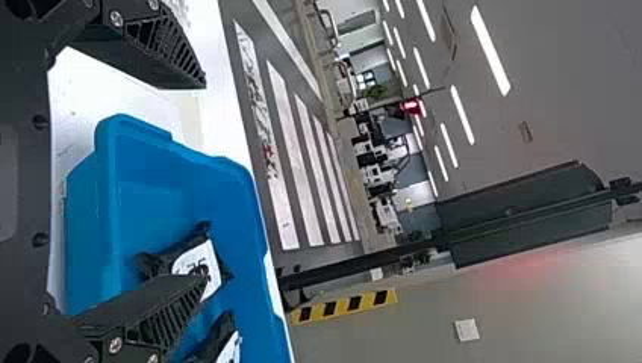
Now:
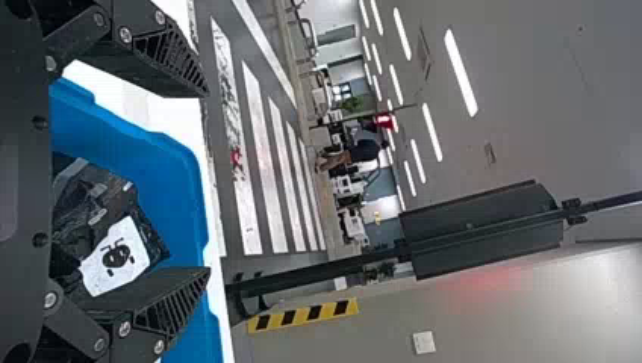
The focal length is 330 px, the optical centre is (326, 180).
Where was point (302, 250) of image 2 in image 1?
[336, 241]
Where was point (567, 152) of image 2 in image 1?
[613, 125]
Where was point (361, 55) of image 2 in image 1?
[382, 40]
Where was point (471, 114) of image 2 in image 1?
[503, 93]
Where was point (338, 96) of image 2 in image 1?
[362, 84]
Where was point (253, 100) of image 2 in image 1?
[280, 99]
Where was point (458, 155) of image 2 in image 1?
[491, 136]
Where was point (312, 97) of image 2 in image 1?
[337, 88]
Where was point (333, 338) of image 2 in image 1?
[375, 327]
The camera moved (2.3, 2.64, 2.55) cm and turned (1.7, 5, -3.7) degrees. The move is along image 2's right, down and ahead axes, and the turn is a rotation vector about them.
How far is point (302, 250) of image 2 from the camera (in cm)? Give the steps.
Same point in image 1: (336, 241)
Lens distortion: small
Corrected for the turn = (336, 241) rotated by (-1.7, -5, 3.7) degrees = (303, 251)
Disparity in x = 303 - 302 = 1 px, too small to triangulate
Depth by eye ~ 450.6 cm
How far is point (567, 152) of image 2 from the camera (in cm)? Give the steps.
Same point in image 1: (613, 125)
Lens distortion: small
Corrected for the turn = (613, 125) rotated by (-1.7, -5, 3.7) degrees = (567, 155)
Disparity in y = 155 - 152 = 3 px, too small to triangulate
Depth by eye ~ 272.4 cm
